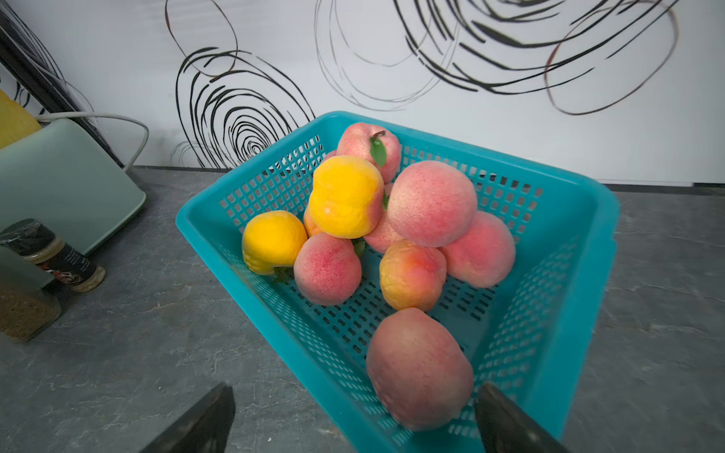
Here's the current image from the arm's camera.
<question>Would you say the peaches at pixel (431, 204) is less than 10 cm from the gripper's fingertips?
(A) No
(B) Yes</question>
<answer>(A) No</answer>
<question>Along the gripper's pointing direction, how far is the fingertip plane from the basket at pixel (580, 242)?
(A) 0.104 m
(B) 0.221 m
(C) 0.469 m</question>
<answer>(A) 0.104 m</answer>
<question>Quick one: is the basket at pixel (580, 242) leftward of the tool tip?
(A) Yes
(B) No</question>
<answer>(B) No</answer>
